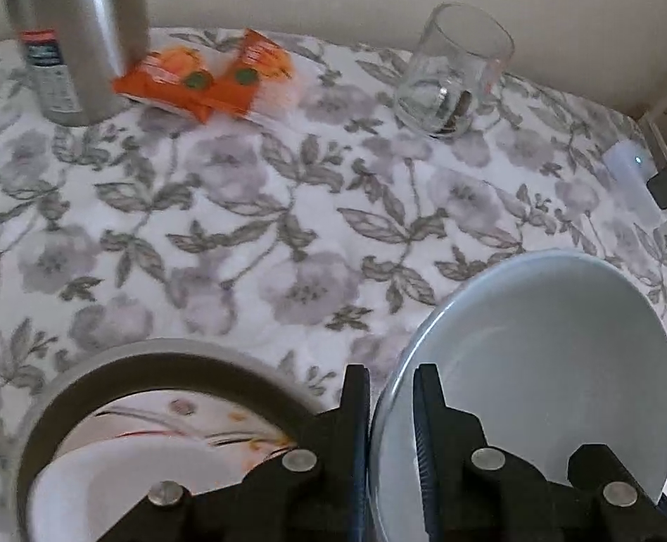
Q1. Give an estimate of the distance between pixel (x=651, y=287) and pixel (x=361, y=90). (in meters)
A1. approx 0.387 m

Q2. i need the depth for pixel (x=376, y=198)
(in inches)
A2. The camera is 14.4 in from pixel (x=376, y=198).

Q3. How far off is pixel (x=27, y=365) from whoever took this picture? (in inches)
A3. About 10.3 in.

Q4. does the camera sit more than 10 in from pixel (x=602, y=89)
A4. Yes

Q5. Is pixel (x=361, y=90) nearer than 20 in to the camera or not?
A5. Yes

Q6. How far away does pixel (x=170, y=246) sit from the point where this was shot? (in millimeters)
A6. Looks like 319 mm.

